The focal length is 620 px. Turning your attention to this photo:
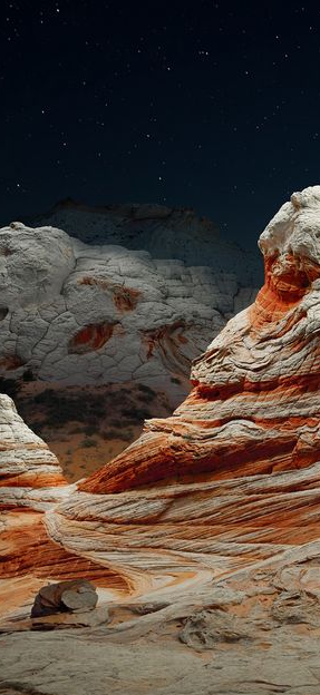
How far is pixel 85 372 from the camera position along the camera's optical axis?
32.2 metres

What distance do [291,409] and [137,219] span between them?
124 feet

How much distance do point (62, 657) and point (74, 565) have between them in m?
4.67

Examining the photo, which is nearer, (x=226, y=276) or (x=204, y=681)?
(x=204, y=681)

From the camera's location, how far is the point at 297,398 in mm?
10936

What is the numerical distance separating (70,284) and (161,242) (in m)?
10.4

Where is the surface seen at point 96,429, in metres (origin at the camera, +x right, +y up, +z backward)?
(-2.46, -3.07, -25.43)

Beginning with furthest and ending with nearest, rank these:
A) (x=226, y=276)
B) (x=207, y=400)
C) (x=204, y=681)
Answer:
(x=226, y=276), (x=207, y=400), (x=204, y=681)

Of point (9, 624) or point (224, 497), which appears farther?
point (224, 497)

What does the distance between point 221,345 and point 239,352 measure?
610mm

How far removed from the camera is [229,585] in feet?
28.8

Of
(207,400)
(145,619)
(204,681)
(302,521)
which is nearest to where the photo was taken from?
(204,681)

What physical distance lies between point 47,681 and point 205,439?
592cm

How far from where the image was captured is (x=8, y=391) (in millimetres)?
29583

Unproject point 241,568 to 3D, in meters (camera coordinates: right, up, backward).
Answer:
(1.16, -3.05, -9.46)

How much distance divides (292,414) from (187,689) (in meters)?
5.97

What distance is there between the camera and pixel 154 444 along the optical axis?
466 inches

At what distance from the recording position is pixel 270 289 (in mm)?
12800

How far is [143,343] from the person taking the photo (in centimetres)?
3355

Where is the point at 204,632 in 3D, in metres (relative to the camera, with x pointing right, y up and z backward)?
(0.48, -2.93, -7.17)

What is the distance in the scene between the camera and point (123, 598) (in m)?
9.33

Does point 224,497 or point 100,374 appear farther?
point 100,374

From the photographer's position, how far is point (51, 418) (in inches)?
1041
